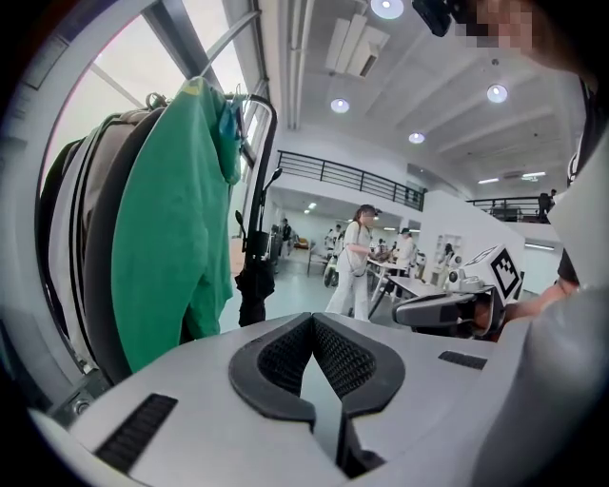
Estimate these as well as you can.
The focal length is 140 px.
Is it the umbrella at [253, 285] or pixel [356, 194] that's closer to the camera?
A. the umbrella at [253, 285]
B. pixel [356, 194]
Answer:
A
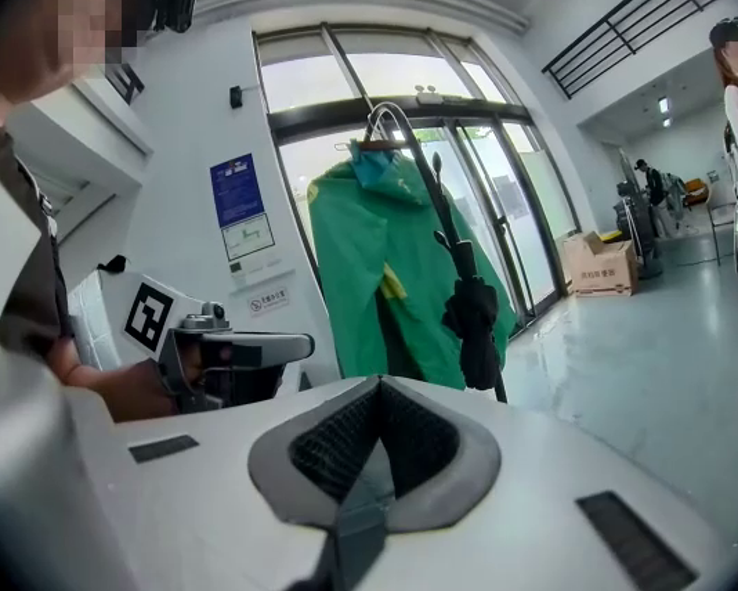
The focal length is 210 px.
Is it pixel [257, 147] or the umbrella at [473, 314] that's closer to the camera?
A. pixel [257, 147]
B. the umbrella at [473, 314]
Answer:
B
